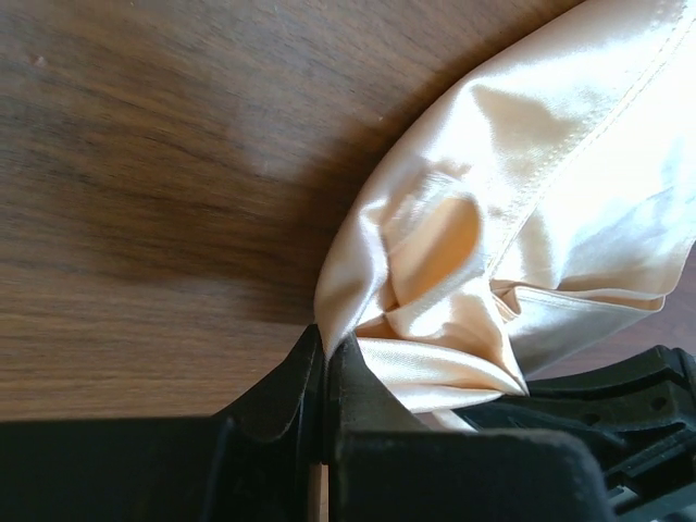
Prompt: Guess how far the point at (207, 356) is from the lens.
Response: 16.9cm

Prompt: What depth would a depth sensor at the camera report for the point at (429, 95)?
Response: 13.9cm

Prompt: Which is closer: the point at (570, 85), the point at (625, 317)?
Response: the point at (570, 85)

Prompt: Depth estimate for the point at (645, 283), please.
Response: 27.5cm

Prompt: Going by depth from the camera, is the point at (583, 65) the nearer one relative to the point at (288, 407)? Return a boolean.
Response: false

